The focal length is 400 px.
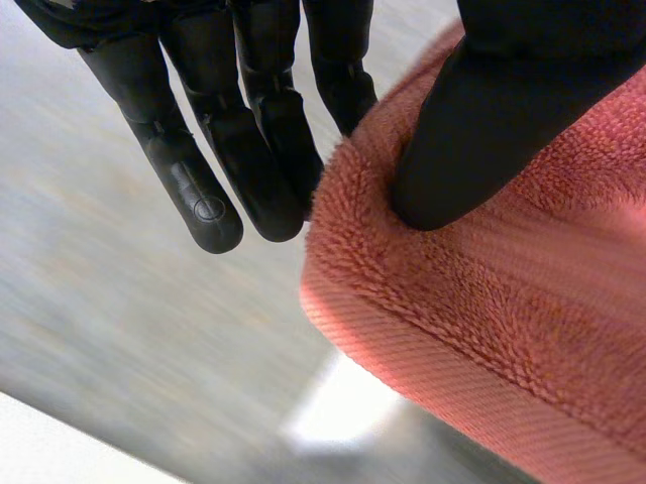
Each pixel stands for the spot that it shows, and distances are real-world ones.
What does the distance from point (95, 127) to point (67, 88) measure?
0.060 m

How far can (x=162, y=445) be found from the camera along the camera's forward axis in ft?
1.908

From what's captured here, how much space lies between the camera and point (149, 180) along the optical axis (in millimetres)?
554

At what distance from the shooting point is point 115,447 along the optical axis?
21.94 inches

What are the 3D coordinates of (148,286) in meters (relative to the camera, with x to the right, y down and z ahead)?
(-0.250, 0.059, 0.563)

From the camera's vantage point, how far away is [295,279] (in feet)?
1.996

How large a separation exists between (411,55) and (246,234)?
0.382 meters

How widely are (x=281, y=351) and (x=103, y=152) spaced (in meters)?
0.381

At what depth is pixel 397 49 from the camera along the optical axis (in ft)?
2.031

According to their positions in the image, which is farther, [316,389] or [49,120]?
[316,389]

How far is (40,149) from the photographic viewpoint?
0.522 meters

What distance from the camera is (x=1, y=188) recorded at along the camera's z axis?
1.690 feet

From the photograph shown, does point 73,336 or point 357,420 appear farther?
point 357,420

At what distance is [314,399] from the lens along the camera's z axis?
626mm

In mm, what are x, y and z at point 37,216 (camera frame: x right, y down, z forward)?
(-384, -39, 527)

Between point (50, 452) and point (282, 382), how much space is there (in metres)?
0.308

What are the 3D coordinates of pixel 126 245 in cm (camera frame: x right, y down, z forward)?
(-27.7, 0.0, 55.3)

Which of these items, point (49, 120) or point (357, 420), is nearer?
point (49, 120)

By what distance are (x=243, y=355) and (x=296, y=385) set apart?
9.7cm

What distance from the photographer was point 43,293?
534mm

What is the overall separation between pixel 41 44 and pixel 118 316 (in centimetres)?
37.4
